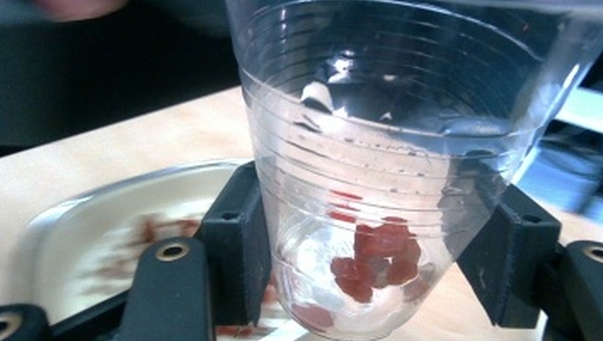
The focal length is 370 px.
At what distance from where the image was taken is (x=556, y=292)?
0.068 m

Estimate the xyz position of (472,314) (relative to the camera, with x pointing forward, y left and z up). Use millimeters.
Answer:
(310, -148, -125)

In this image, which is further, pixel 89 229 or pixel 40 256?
pixel 89 229

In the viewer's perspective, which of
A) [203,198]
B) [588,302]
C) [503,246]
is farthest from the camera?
[203,198]

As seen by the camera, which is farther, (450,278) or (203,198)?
(450,278)

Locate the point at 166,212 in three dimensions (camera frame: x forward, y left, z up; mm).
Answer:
(244, 87, -27)

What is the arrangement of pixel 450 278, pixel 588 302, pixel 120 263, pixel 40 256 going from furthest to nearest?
1. pixel 450 278
2. pixel 120 263
3. pixel 40 256
4. pixel 588 302

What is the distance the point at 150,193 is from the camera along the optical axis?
0.239m

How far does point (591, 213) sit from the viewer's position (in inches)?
32.92

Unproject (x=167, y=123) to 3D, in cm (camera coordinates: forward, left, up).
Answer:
(57.6, 20.2, 7.1)

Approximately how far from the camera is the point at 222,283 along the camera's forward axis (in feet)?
0.249

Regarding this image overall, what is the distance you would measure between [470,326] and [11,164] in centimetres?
54.2

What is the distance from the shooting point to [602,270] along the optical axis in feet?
0.195

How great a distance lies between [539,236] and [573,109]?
6.177 ft

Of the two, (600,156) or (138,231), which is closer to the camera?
(138,231)

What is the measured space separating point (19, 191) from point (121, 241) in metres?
0.289

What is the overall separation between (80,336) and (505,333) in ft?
1.073

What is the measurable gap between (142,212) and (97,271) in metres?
0.043

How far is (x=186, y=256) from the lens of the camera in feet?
0.221

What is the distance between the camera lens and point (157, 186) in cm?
24.0

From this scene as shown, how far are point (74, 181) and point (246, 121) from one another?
24.8 centimetres

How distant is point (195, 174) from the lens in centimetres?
25.0

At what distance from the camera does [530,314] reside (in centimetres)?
7.8
